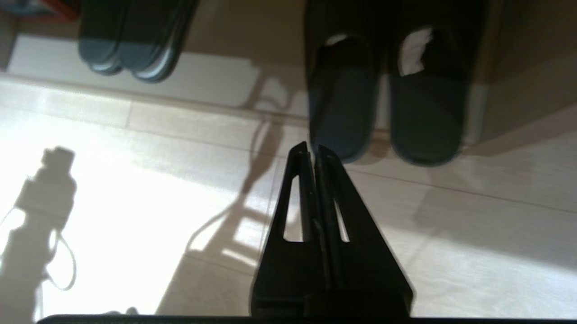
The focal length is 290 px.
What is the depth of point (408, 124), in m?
0.333
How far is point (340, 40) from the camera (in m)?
0.368
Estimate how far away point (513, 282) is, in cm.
37.8
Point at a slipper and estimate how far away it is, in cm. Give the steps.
Pixel: (341, 54)
Opposite edges: (307, 82), (378, 79)
Size in the image = √((378 − 307)² + (82 − 79)²) = 71 px
True size ≈ 9.1 cm
Depth = focal length × true size ÷ size in the image = 290 × 9.1 ÷ 71 = 37.2 cm
